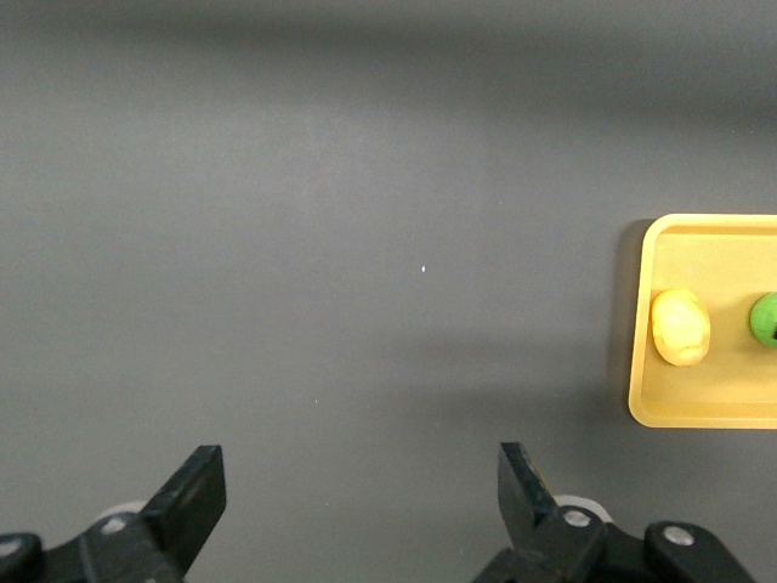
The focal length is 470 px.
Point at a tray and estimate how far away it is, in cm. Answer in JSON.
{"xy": [679, 407], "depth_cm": 60.0}
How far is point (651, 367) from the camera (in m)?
0.598
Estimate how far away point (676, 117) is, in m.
0.555
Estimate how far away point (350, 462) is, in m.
0.626
